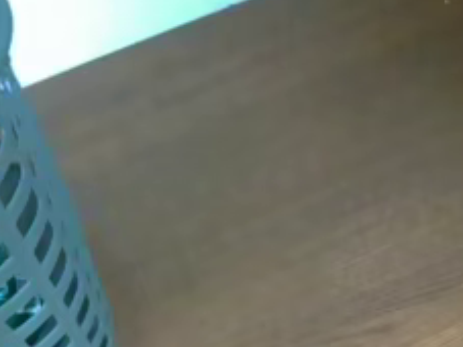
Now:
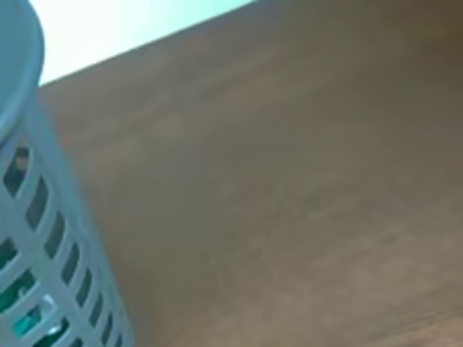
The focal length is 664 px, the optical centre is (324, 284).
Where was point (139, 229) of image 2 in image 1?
[119, 222]
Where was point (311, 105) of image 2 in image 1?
[287, 102]
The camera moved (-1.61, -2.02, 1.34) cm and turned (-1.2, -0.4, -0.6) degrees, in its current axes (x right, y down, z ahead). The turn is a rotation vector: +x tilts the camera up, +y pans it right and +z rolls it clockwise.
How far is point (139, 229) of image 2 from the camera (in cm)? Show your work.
Same point in image 1: (119, 222)
Lens distortion: small
With the camera's turn undone = (119, 222) rotated by (1.2, 0.4, 0.6) degrees = (124, 206)
Disparity in y = 206 - 229 = -23 px
Pixels from centre = 206 - 284 = -78 px
Depth = (focal length × move down - pixels from centre × move ahead) / disparity = (664 × (-2.02) - (-78) × 1.34) / (-23) = (-1341.28 - (-104.52)) / (-23) = -1236.76 / (-23) = 53.8 cm
